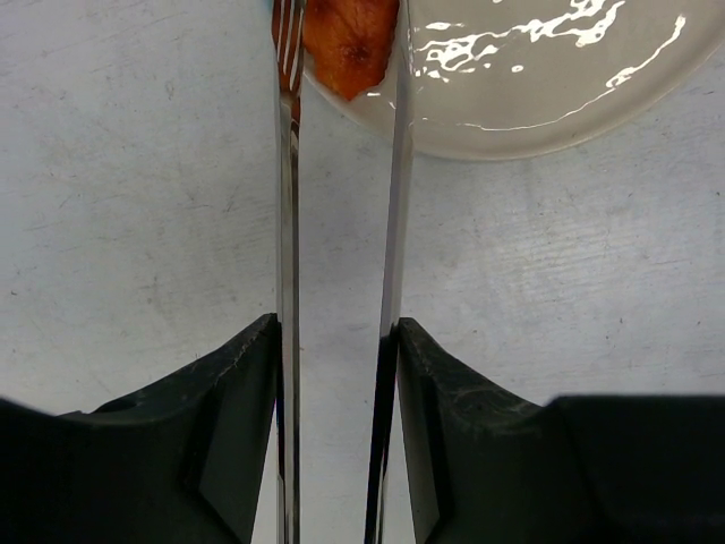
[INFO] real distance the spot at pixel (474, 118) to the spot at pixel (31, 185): 24.4 centimetres
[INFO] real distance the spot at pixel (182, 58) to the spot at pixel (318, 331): 15.5 centimetres
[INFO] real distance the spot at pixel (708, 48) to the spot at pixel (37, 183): 33.0 centimetres
